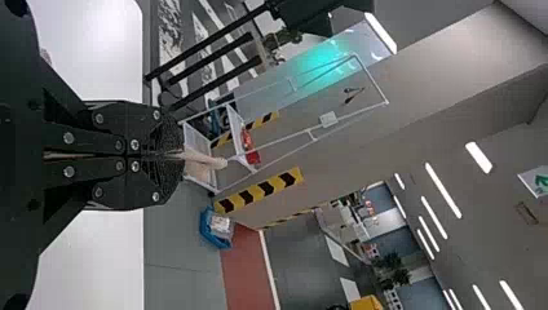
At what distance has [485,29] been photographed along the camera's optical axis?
204.9 cm

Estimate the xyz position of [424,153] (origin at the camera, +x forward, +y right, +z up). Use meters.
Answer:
(2.430, 1.273, 0.007)

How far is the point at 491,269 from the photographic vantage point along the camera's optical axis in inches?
198.79

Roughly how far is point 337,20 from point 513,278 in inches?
260.56

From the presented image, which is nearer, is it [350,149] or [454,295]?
[350,149]

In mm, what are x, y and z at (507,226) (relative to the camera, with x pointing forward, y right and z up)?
(3703, 3052, -972)

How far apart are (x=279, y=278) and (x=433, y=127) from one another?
84.27 inches

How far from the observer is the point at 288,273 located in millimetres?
3341

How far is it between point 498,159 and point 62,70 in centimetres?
395.1

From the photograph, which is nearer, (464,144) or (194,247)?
(194,247)

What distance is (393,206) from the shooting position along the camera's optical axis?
13559mm

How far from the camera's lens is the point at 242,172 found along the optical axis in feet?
7.75

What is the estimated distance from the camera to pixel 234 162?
7.978 ft

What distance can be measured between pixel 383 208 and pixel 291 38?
9.00 metres

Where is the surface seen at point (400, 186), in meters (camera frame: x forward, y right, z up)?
(10.849, 4.722, -1.273)

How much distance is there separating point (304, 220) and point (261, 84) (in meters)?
3.33

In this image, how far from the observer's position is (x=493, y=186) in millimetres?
3589

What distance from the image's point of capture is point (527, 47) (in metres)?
1.88

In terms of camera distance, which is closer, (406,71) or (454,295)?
(406,71)

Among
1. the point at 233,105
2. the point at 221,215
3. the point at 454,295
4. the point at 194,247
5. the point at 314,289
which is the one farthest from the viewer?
the point at 454,295

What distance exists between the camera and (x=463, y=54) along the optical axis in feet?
6.66

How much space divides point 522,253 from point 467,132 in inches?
100.15

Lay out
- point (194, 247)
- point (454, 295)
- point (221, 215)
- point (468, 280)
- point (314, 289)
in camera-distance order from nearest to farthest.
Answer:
point (194, 247), point (221, 215), point (314, 289), point (468, 280), point (454, 295)
